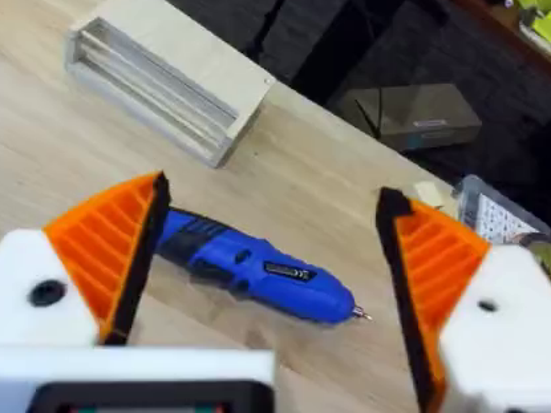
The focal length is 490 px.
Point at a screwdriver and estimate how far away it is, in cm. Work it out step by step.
Location: (234, 259)
Edges: (255, 300), (275, 249)
Size in pixels = √((275 - 255)² + (300 - 249)²) = 55 px
Real size ≈ 4.6 cm
Depth = focal length × real size / size in pixels = 490 × 4.6 / 55 = 41.0 cm
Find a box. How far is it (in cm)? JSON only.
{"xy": [432, 120], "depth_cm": 202.7}
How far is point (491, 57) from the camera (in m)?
2.759
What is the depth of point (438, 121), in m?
2.038
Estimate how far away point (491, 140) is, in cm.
233.1
